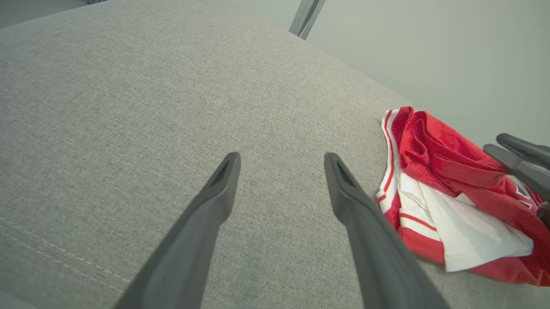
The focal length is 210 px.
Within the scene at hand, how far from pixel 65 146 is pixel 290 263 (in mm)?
174

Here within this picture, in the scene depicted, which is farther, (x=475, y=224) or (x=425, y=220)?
(x=475, y=224)

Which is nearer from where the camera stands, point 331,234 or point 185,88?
point 331,234

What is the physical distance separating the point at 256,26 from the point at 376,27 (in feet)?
1.441

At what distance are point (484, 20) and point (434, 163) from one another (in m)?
0.597

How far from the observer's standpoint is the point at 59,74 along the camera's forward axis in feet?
0.528

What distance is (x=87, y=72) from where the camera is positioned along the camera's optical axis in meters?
0.171

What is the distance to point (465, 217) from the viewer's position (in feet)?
0.676

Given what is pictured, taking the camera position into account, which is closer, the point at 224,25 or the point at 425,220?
the point at 425,220

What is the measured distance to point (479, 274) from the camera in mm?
194

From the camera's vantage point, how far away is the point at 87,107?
15.3 cm

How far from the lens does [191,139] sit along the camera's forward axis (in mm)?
168

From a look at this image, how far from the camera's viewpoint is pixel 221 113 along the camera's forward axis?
191 mm

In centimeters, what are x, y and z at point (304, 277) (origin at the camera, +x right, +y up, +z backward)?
(2.0, -9.4, -14.6)

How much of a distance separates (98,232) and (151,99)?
0.354 feet

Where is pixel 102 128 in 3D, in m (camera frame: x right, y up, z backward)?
(-0.127, 0.013, -0.148)

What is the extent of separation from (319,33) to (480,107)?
0.569 metres

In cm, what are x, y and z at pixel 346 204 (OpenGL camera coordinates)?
(2.6, -2.2, -7.6)

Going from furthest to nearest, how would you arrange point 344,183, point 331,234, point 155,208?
point 331,234
point 155,208
point 344,183

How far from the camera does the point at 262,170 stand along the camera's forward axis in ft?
0.571

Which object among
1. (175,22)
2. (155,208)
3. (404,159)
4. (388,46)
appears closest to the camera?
(155,208)

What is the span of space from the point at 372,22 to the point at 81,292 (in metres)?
0.761

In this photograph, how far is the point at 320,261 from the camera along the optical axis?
154mm
